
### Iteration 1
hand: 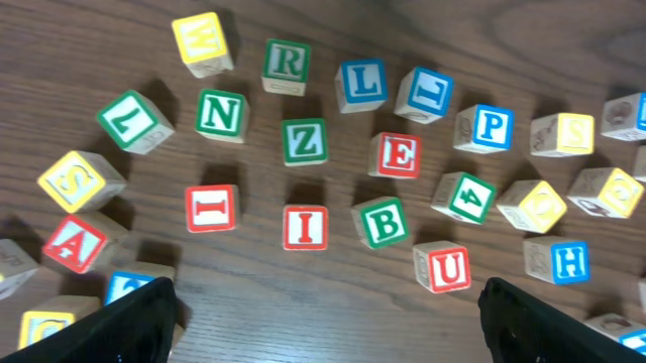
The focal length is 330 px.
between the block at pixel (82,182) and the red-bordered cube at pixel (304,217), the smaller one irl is the red-bordered cube.
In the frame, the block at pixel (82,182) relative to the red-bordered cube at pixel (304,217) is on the left.

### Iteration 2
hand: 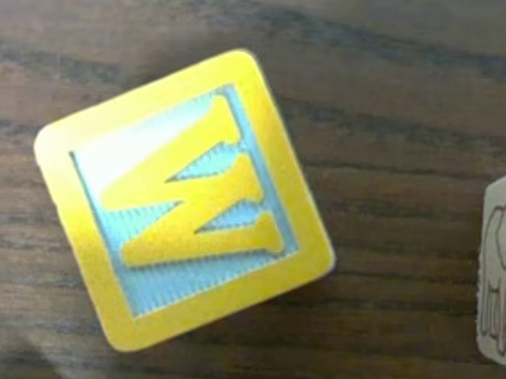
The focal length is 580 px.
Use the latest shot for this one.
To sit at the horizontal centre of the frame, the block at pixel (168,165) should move right.
